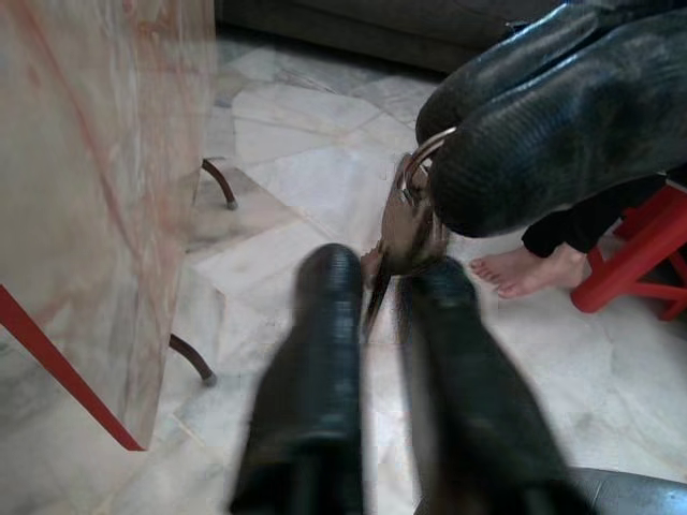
Input: Looking at this photo, what's the depth of the keys located at <410, 220>?
a. 8.8 centimetres b. 13.4 centimetres
Output: a
Input: Looking at this photo, what's the depth of the spot at <581, 352>?
a. 109.3 centimetres b. 170.7 centimetres
Output: a
Input: Looking at this photo, what's the depth of the spot at <499, 99>?
a. 3.7 centimetres b. 6.9 centimetres
Output: b
Input: Looking at this photo, what's the depth of the spot at <508, 179>?
a. 3.6 centimetres b. 11.2 centimetres c. 6.3 centimetres
Output: c
Input: Looking at this photo, what's the depth of the spot at <240, 186>?
a. 70.7 centimetres b. 115.2 centimetres
Output: b
